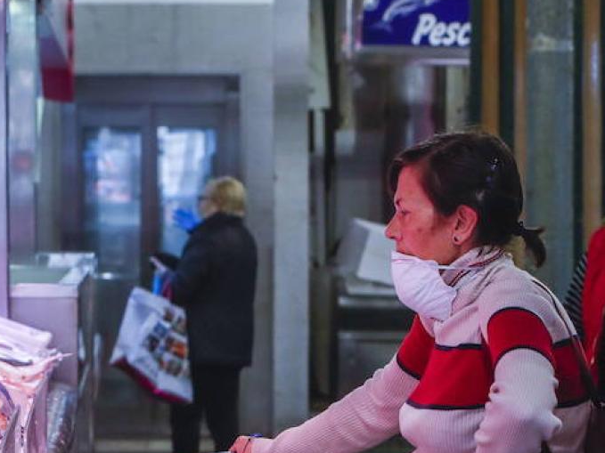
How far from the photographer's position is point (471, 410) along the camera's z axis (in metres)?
3.16

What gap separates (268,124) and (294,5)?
2.91ft

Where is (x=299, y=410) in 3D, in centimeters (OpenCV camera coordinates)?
(-2, 135, 1252)

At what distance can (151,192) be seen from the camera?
13086 mm

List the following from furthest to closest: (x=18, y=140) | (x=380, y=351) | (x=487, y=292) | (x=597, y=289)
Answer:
(x=380, y=351)
(x=18, y=140)
(x=597, y=289)
(x=487, y=292)

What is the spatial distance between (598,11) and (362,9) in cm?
241

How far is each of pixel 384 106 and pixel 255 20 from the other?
6.47 feet

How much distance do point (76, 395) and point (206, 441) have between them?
769 cm

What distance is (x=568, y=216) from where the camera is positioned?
905cm

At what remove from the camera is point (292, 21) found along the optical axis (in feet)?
41.7

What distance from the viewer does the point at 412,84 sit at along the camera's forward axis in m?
14.4

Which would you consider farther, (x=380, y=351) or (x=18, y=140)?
(x=380, y=351)

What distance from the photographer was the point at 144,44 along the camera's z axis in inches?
504

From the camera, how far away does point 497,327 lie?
10.2 ft

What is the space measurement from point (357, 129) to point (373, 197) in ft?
1.91

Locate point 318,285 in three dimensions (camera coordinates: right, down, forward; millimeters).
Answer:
(124, 468, 13701)

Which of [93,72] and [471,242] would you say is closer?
[471,242]

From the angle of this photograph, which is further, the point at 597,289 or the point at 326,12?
the point at 326,12

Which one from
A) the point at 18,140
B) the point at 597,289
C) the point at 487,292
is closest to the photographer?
the point at 487,292

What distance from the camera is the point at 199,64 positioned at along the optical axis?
42.1 feet

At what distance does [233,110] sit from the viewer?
42.4ft

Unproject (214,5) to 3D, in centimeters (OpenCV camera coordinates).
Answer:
(-66, -165, 1287)

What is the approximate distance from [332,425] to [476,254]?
0.46 m
